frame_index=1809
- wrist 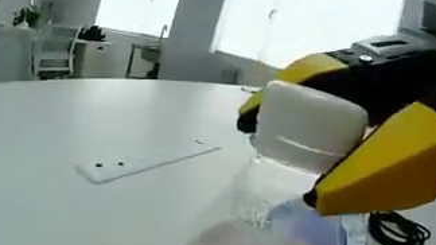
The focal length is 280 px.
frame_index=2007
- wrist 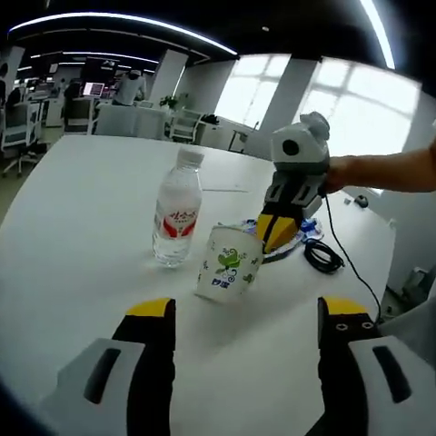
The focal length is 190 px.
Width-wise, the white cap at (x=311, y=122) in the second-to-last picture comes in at 27 mm.
